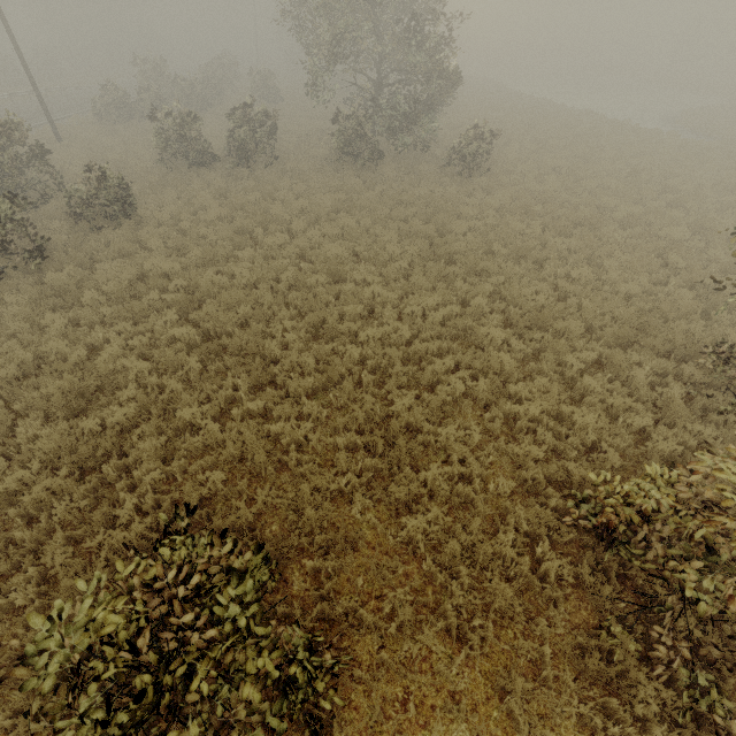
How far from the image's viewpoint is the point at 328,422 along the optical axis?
7621mm

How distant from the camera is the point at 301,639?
391cm

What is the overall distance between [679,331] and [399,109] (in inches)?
700

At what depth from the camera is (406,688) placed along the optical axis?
182 inches

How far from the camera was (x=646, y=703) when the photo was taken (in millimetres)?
4512

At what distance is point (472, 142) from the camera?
702 inches

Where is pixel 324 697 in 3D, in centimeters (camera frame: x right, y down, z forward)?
(-51, 390, 435)

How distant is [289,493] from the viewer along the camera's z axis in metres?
6.22

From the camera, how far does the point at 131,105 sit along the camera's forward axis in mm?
26422

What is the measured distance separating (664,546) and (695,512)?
5.58ft

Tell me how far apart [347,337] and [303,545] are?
5.11 metres

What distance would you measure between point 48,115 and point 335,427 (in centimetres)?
2826

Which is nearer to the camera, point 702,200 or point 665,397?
point 665,397

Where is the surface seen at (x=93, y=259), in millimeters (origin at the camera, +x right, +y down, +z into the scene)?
(-9305, -3687, 12484)

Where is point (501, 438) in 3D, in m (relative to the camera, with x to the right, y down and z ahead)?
(2.58, 1.36, 7.08)

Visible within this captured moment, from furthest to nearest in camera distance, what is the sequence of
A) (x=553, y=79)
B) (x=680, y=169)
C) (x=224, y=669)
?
(x=553, y=79) → (x=680, y=169) → (x=224, y=669)

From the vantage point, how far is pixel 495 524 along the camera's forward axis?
19.9 ft

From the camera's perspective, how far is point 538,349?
369 inches

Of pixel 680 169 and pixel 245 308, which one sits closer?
pixel 245 308

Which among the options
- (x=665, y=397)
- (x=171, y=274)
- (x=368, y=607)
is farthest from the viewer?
(x=171, y=274)

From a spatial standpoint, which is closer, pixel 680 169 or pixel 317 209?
pixel 317 209

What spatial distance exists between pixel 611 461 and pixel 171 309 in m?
10.8
